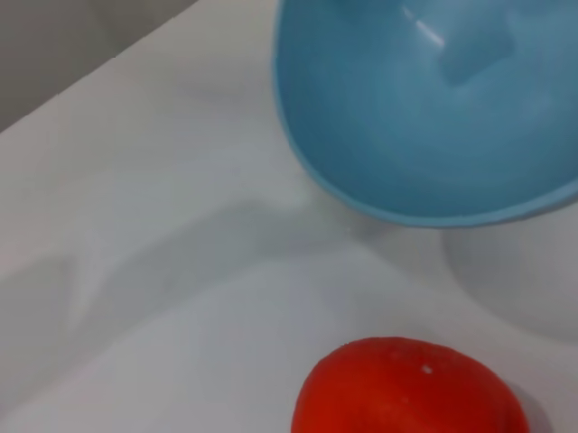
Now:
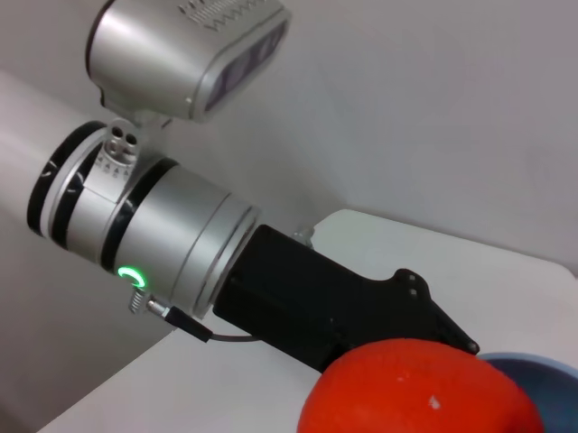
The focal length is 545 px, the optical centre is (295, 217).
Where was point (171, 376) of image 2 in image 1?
[27, 150]
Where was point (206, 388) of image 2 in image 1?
[70, 159]
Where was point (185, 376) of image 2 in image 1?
[45, 149]
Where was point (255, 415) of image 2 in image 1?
[129, 183]
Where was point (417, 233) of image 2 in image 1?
out of view
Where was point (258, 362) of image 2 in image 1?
[136, 129]
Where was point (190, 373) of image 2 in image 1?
[51, 145]
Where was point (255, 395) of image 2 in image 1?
[130, 163]
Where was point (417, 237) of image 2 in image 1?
out of view
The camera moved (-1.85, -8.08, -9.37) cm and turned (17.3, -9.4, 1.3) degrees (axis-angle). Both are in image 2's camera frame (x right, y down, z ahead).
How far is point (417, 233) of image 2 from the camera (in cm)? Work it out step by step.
Match in image 1: out of view, so can't triangulate
Estimated depth ≈ 66.3 cm
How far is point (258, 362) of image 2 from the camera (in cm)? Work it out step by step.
Match in image 1: (136, 129)
Lens distortion: small
Corrected for the turn = (136, 129) rotated by (-17.3, 9.4, -1.3) degrees = (230, 298)
Shift in y = 298 - 362 = -64 px
Pixels from centre = 298 - 217 = 81 px
Depth = (focal length × move down - pixels from centre × move ahead) / shift = (545 × (-8.08) - 81 × (-9.37)) / (-64) = (-4403.6 - (-758.97)) / (-64) = -3644.63 / (-64) = 56.9 cm
